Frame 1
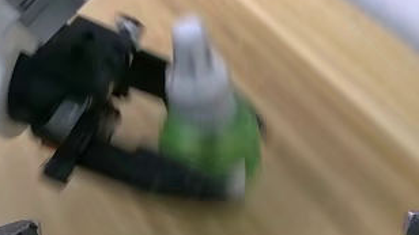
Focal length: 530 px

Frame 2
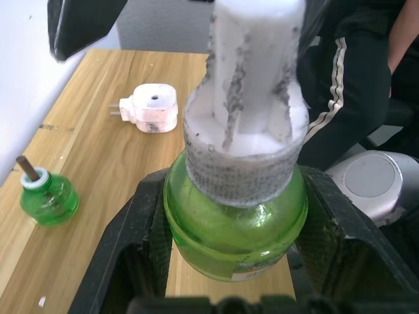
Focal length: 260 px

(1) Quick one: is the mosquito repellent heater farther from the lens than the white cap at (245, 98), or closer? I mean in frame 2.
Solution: farther
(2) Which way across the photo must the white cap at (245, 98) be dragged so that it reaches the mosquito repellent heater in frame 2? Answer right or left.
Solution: left
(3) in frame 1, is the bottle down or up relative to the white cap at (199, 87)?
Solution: down
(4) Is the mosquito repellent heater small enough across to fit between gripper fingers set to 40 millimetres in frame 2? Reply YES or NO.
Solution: NO
